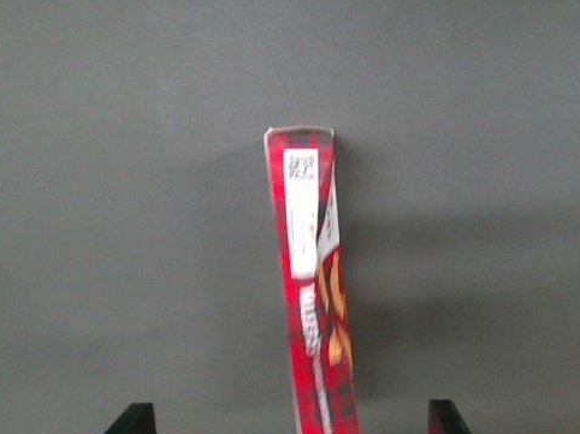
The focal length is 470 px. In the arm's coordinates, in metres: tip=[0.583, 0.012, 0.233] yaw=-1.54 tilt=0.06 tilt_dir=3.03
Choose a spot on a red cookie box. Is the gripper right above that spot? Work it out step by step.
Red cookie box: pixel (318, 291)
Going straight down, the gripper lands at: (304, 292)
Error right in the image ≈ 0.009 m
Error up in the image ≈ 0.000 m
Image right, in the arm's axes = (cos(yaw), sin(yaw)) = (cos(-1.54), sin(-1.54)) = (0.031, -1.000)
Image up, in the arm's axes = (-sin(yaw), cos(yaw)) = (1.000, 0.031)
Move = error right × image right + error up × image up = 0.009 × (0.031, -1.000) + 0.000 × (1.000, 0.031) = (0.000, -0.009) m
Goal = tip + move = (0.583, 0.012) + (0.000, -0.009) = (0.583, 0.003) m
Distance to move = √(0.000² + (-0.009)²) = 0.009 m
Lined up (within 0.02 m)? 0.009 < 0.02, so yes
